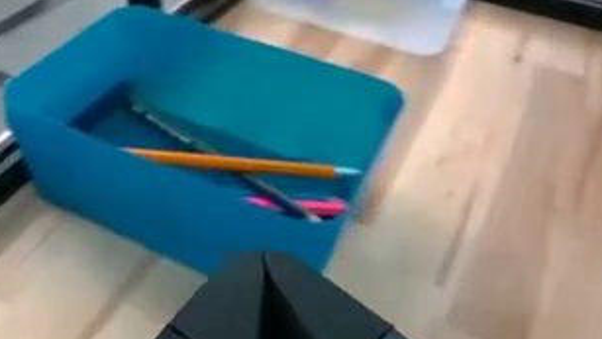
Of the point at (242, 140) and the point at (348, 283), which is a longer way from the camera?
The point at (242, 140)
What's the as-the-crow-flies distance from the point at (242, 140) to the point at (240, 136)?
~0.3 cm
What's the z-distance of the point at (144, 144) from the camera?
~38.8 cm
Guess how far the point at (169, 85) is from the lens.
~40.9 cm
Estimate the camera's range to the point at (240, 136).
~40.9 cm
